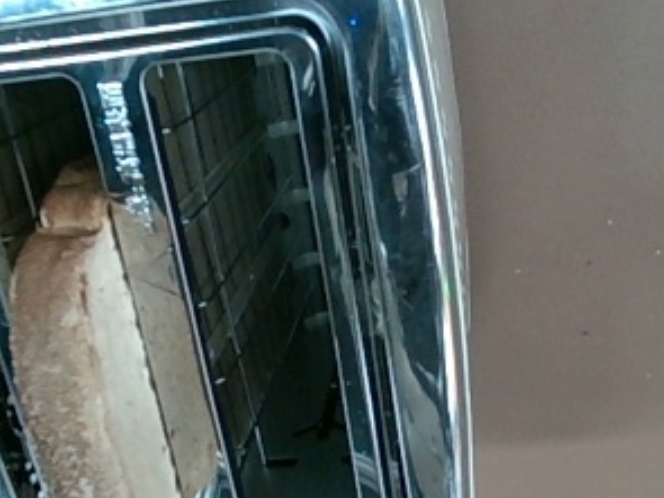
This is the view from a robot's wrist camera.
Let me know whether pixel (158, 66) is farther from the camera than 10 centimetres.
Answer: yes
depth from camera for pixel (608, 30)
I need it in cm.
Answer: In camera coordinates, pixel (608, 30) has a depth of 36.7 centimetres.
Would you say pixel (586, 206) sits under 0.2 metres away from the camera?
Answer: no
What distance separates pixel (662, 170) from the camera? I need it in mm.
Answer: The distance from the camera to pixel (662, 170) is 386 millimetres.
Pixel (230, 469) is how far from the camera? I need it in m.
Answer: The depth of pixel (230, 469) is 0.255 metres.
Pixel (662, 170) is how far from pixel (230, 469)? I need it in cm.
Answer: A straight line from pixel (230, 469) to pixel (662, 170) would be 24.3 centimetres long.
